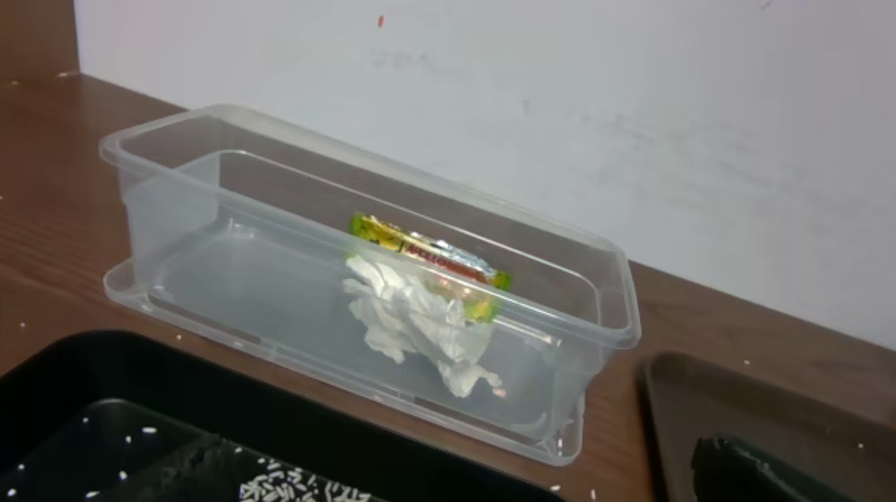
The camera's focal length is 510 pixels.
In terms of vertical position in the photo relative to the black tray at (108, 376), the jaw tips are further down.
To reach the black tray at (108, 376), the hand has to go left.
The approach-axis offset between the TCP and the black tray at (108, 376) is 14cm.
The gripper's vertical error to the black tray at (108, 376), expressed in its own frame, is 8cm down.
